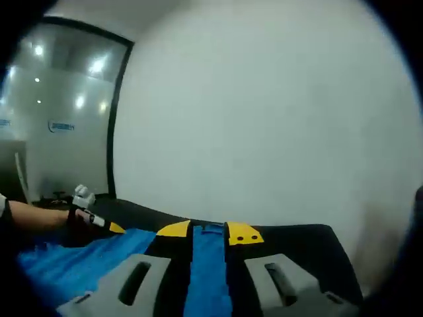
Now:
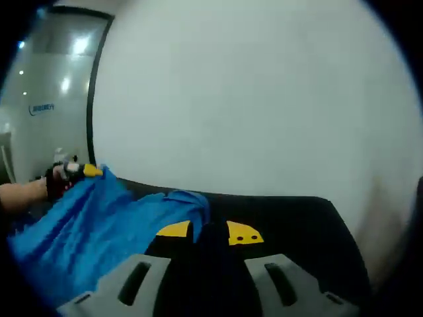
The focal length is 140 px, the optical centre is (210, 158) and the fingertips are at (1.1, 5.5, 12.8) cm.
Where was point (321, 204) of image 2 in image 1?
[320, 228]
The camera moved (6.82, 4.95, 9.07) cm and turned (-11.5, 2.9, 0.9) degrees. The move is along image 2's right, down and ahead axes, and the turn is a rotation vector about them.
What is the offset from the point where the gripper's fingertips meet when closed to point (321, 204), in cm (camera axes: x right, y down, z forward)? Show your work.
Same point in image 1: (320, 228)
Lens distortion: too large to triangulate
Estimated depth ≈ 22.0 cm
Right of the camera ≈ 24.1 cm
Down from the camera ≈ 10.1 cm
Offset = (right, down, depth) - fingertips = (24.1, 10.1, 22.0) - (1.1, 5.5, 12.8) = (23.0, 4.6, 9.2) cm
Would the fingertips close on that exact spot? no
